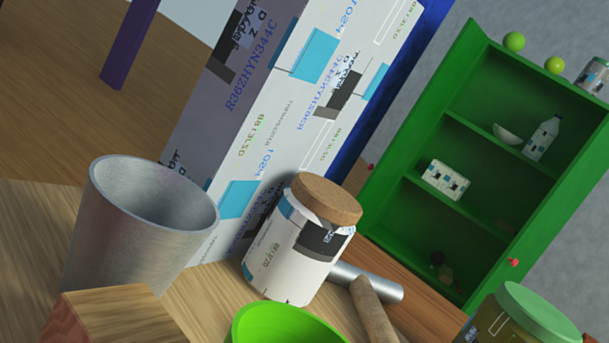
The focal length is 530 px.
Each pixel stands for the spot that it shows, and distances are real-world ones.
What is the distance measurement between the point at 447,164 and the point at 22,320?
202.6 cm

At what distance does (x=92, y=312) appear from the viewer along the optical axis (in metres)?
0.276

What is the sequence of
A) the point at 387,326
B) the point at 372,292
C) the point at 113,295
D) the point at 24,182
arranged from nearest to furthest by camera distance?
the point at 113,295 → the point at 24,182 → the point at 387,326 → the point at 372,292

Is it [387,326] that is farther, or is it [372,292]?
[372,292]

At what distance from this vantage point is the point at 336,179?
2.093m

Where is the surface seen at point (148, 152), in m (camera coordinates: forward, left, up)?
(2.480, 0.734, 0.091)

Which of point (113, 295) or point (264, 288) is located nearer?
point (113, 295)

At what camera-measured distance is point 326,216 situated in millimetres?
453

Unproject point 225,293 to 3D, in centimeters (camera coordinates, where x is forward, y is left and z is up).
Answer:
(45.7, 6.8, -10.6)

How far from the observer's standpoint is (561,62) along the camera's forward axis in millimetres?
1854

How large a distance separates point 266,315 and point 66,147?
2063 millimetres

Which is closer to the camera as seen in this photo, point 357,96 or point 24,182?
point 24,182

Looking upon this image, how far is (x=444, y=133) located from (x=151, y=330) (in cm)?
202.5

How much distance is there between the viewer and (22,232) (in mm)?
390

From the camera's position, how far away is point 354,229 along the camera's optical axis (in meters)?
0.485

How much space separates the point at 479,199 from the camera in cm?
215.8

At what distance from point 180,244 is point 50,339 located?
8.7 cm

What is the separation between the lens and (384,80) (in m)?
1.869

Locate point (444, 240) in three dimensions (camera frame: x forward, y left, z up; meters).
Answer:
(2.224, -0.590, -0.291)

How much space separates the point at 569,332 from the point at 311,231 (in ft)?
0.795

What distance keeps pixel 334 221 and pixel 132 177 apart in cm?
17.2

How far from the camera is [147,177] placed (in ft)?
1.279

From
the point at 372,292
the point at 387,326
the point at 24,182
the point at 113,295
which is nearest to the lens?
the point at 113,295
